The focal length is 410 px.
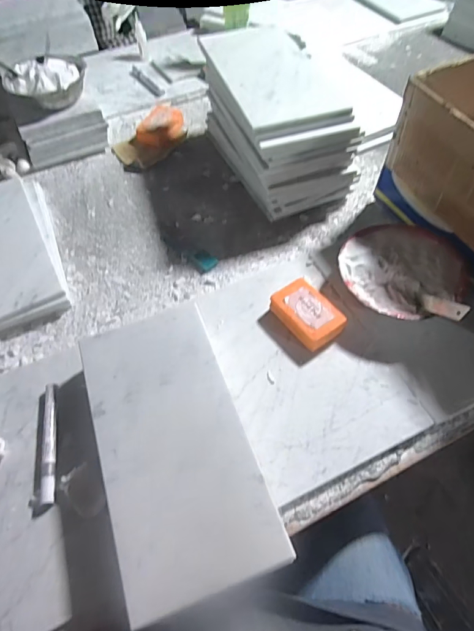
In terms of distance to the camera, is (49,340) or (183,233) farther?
(183,233)

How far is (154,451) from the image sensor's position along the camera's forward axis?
42.6 cm

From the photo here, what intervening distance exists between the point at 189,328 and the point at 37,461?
0.24 meters

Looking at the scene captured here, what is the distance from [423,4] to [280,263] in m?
1.08

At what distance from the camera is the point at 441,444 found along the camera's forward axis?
0.50 meters

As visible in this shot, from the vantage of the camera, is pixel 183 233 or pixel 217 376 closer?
pixel 217 376

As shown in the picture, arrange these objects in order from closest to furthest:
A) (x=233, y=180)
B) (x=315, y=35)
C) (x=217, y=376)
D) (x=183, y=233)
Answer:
(x=217, y=376)
(x=183, y=233)
(x=233, y=180)
(x=315, y=35)

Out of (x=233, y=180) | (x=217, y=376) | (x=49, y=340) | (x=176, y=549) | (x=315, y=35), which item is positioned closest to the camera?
(x=176, y=549)

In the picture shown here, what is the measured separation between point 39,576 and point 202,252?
0.47m

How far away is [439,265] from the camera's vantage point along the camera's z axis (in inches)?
22.19

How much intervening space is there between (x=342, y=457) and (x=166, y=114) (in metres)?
0.74

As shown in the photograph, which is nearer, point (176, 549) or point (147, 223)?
point (176, 549)

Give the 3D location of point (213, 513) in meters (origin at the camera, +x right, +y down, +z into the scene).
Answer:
(-0.022, 0.187, 0.389)

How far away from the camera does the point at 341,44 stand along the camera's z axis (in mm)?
1110

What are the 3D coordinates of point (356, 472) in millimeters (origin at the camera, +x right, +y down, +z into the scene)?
(137, 180, 473)

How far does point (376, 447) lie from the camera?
47.6 cm

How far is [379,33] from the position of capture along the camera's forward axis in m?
1.12

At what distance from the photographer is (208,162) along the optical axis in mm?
813

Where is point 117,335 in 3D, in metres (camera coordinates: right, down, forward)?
(-0.148, 0.025, 0.508)

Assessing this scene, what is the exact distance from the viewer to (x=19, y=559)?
430 millimetres

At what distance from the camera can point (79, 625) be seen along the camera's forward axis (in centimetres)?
40.3

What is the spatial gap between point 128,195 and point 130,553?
0.60 m

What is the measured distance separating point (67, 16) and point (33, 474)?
0.90 m
